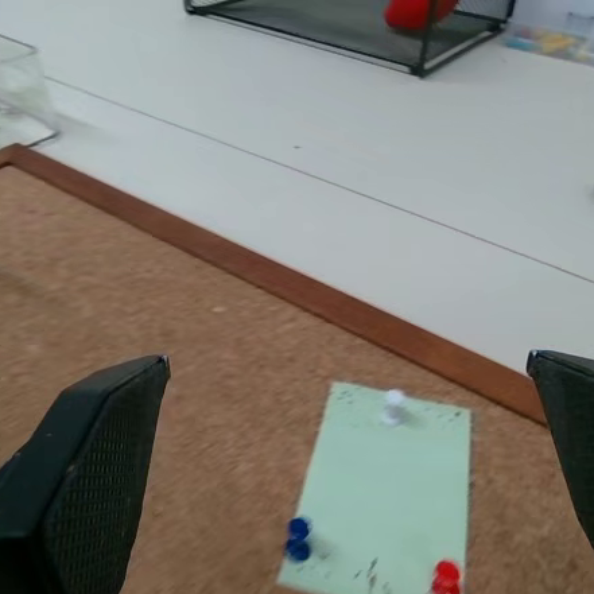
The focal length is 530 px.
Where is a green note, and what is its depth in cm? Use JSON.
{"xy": [391, 503], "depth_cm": 16.0}
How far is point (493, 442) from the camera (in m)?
0.18
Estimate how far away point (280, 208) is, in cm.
30.0
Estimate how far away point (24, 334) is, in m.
0.21
